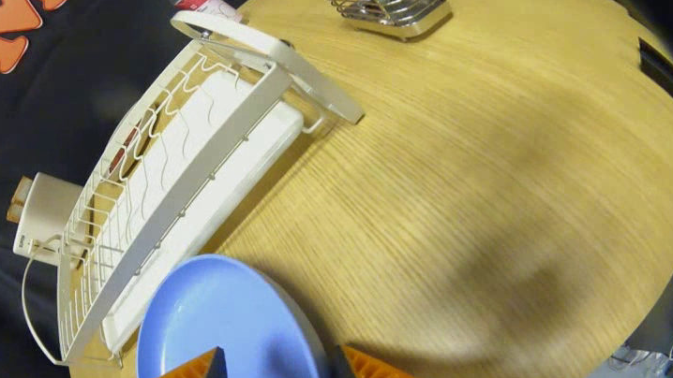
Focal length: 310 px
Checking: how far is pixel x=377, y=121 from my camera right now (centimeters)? 19.5 centimeters, roughly.
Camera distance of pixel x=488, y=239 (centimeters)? Around 12.3 centimeters.
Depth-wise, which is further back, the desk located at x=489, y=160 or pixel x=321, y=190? The farther one is pixel x=321, y=190.
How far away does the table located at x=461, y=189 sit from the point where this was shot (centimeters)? 14.2 centimeters from the camera.
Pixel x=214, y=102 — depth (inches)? It's 13.3 inches away.
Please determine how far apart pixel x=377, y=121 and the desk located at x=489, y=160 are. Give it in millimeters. Best guess: 81 millimeters.
